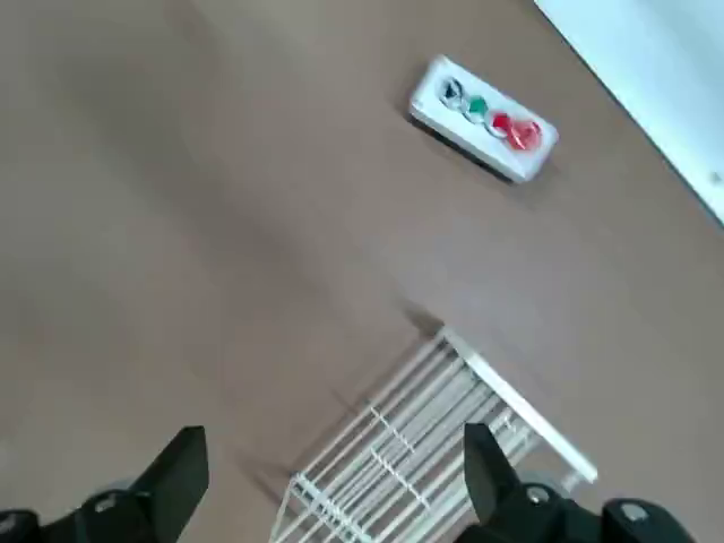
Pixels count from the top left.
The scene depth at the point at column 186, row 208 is 24 in.
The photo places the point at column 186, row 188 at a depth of 24 in.
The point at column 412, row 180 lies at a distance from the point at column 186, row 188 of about 12 in.
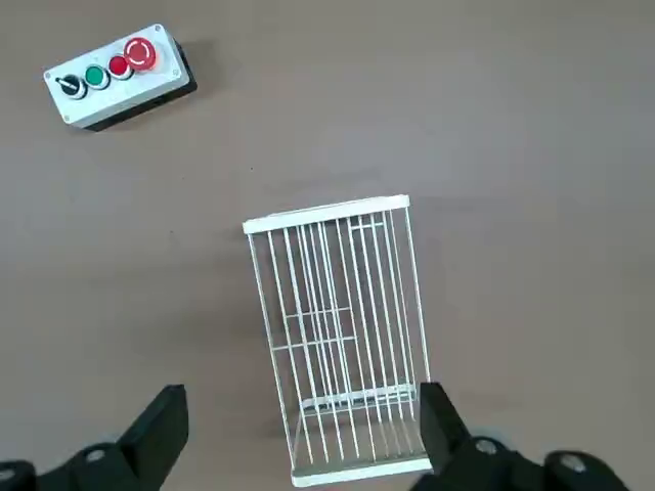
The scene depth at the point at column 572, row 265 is 23 in.
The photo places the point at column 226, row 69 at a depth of 22 in.
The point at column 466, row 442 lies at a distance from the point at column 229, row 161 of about 21 in.
